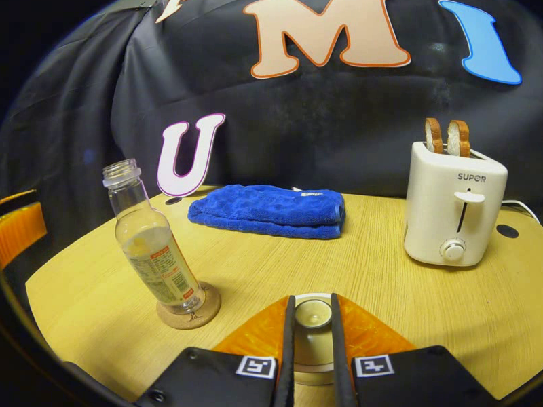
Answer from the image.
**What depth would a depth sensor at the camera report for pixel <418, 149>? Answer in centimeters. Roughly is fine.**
The depth is 26 centimeters.

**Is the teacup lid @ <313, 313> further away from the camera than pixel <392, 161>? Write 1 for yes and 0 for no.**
0

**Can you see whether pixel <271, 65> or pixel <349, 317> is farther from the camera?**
Pixel <271, 65> is the farther one.

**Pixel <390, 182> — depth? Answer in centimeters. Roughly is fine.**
It's about 45 centimeters away.

